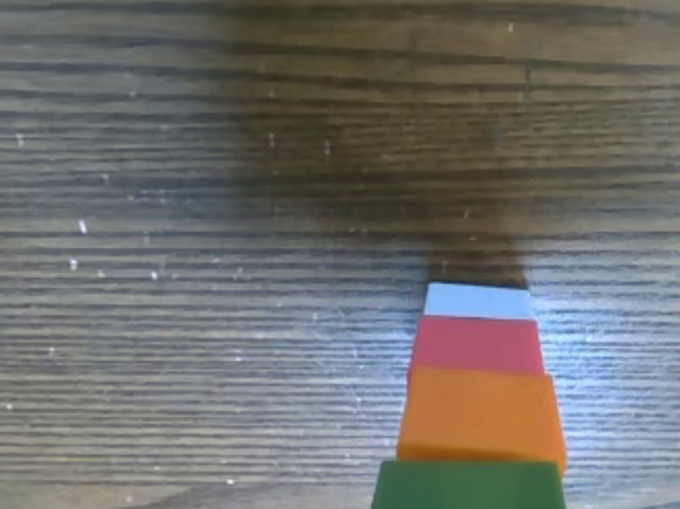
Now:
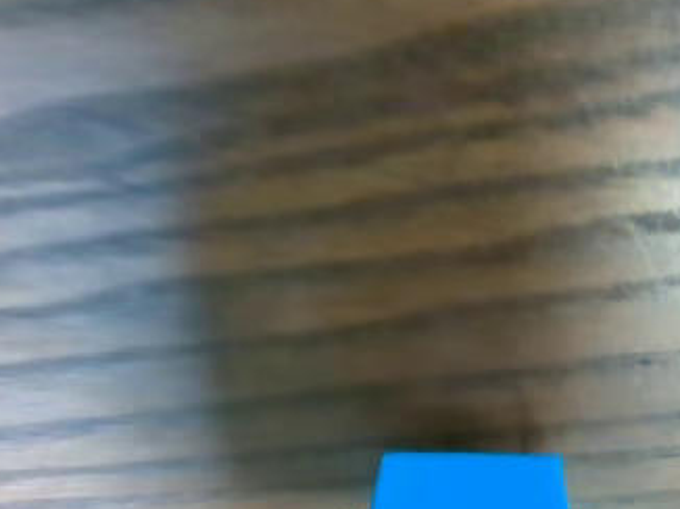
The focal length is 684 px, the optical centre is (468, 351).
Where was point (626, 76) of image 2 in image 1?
out of view
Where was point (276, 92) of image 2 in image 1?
out of view
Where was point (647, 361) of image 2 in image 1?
out of view
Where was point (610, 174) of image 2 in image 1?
out of view
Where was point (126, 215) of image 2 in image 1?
out of view
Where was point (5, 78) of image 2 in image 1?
out of view
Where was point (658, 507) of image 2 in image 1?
out of view
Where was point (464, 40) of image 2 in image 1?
out of view
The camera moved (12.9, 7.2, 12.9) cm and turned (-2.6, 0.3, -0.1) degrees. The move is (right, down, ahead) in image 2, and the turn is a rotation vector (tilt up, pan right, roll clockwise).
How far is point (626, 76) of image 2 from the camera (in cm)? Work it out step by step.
In image 1: out of view, so can't triangulate
Depth: about 7.7 cm
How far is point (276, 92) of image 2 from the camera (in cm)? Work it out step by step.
In image 1: out of view, so can't triangulate
Depth: about 7.8 cm
